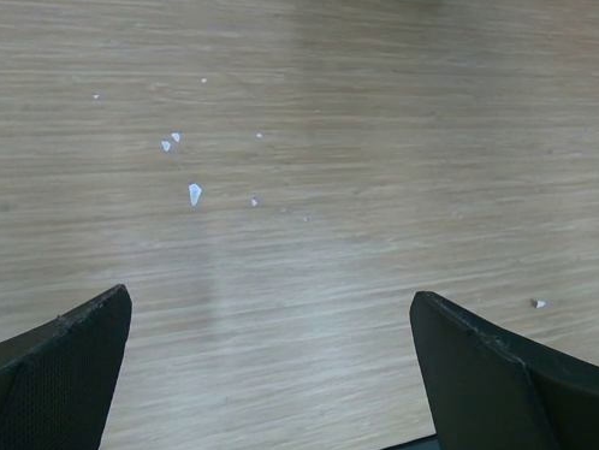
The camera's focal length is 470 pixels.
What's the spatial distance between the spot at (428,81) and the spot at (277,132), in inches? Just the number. 6.4
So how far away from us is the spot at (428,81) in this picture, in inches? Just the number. 17.5
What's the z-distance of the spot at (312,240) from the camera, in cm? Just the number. 38.4
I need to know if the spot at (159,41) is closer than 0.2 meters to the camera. no
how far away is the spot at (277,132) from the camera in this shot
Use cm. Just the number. 38.5
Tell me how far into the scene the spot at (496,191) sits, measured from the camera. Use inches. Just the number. 18.1
